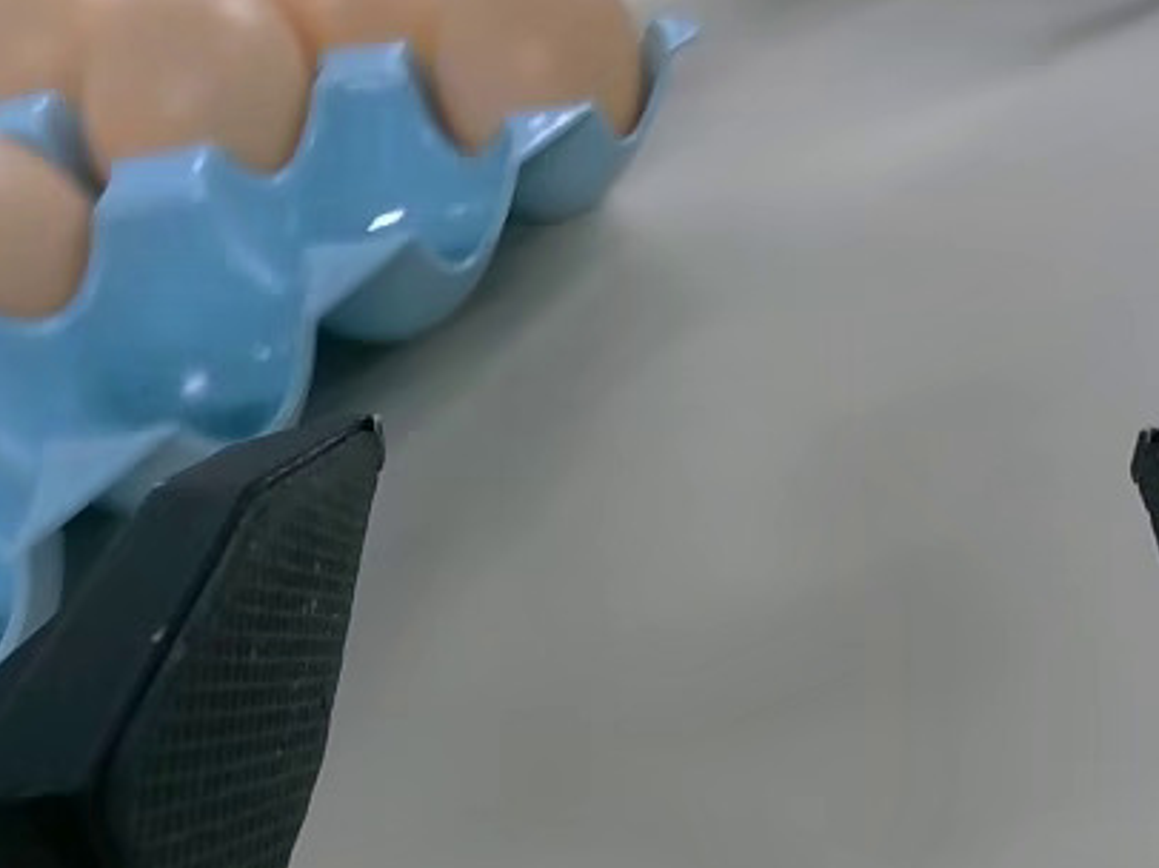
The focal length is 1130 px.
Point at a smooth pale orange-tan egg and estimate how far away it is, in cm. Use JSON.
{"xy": [198, 64], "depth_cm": 18.8}
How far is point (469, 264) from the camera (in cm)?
18.3
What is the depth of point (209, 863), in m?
0.066
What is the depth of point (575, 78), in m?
0.207
